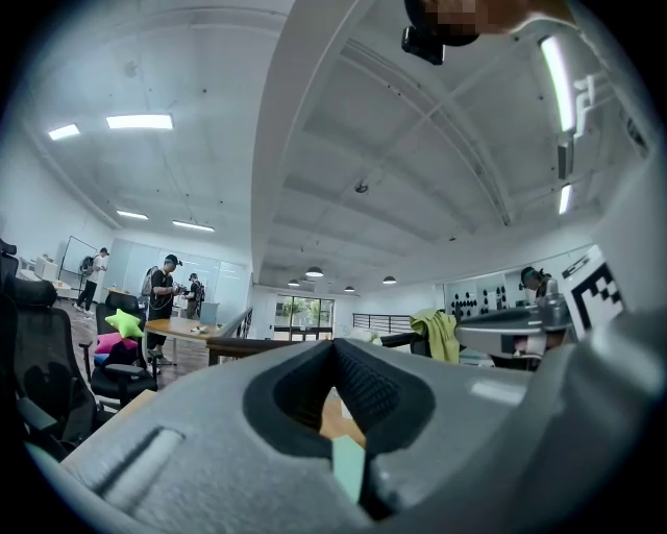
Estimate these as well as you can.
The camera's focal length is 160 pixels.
| camera range gap point (408, 294) over point (201, 275) | 2.44 m |
| point (298, 205) depth value | 3.74 m |
| extra depth of point (464, 310) over point (445, 170) | 2.87 m |
| lens-to-point (287, 301) distance | 7.11 m |
| sensor-to-point (265, 211) distance | 1.65 m |
| Distance (point (445, 170), point (298, 205)) | 3.29 m |
| measured distance point (265, 211) to point (464, 310) | 7.54 m |
| estimated 3D distance, point (408, 294) to point (287, 301) | 5.44 m |
